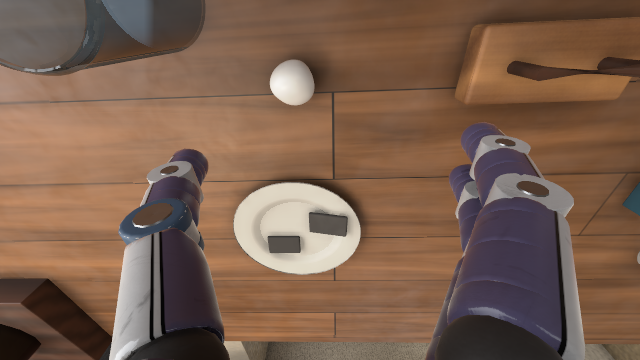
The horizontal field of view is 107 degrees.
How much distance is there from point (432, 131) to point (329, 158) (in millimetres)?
112

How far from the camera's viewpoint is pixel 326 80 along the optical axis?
22.3 centimetres

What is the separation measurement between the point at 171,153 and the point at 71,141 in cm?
10.9

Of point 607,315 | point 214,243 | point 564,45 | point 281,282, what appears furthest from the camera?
point 607,315

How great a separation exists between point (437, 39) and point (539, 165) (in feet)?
0.625

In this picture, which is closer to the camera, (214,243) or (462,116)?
(462,116)

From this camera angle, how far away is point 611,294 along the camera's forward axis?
396 mm

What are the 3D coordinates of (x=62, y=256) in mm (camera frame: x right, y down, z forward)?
(-407, 121, 375)

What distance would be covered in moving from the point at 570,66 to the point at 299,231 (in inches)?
12.24

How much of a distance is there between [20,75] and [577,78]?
0.499 metres

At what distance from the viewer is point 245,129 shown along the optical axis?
0.252 meters

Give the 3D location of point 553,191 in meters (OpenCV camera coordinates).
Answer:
(0.064, 0.003, 0.065)

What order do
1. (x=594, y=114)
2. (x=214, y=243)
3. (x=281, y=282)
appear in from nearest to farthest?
1. (x=594, y=114)
2. (x=214, y=243)
3. (x=281, y=282)

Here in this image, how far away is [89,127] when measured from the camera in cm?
25.5

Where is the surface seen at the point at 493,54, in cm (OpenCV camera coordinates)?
(13.6, -9.9, 18.7)

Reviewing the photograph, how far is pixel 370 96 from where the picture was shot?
230 mm

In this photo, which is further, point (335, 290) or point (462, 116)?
point (335, 290)

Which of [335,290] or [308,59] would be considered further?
[335,290]

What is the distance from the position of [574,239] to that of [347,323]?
38.5 centimetres

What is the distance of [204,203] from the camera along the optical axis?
309 mm

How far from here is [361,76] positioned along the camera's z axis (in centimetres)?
22.1

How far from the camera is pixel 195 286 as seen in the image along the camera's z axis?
0.196 ft

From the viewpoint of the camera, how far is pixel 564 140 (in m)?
0.250
